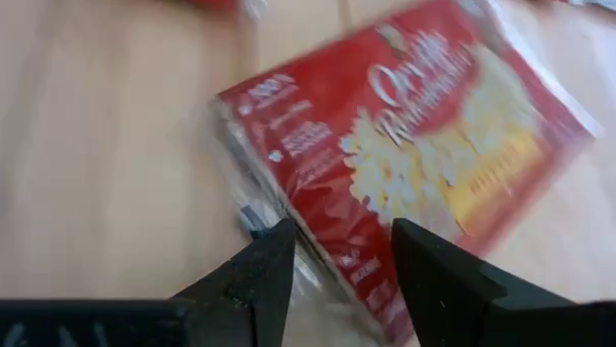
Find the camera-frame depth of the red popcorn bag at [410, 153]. 11.9cm
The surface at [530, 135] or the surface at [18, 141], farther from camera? The surface at [530, 135]
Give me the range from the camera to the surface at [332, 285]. 10.3cm
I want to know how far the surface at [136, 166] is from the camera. 9.9cm
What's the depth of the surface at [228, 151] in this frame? 11.0cm
